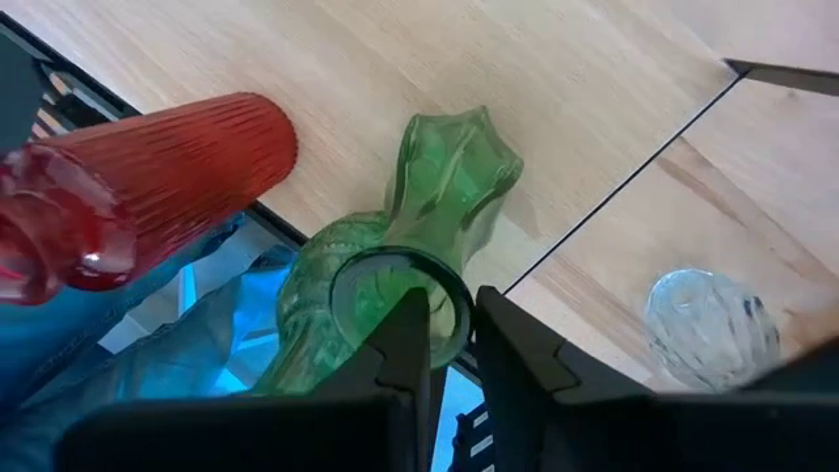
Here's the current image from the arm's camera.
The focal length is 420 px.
Operator: How should the TCP move vertically in its camera image, up or down, to point straight at the green vase seen at <459, 165>?
Robot: up
Operator: How should the TCP move vertically in its camera image, up or down, to point straight at the ribbed red vase seen at <118, 189>?
Robot: up
Operator: Relative to the hand, does the ribbed red vase seen at <118, 189> fall on the left or right?
Robot: left
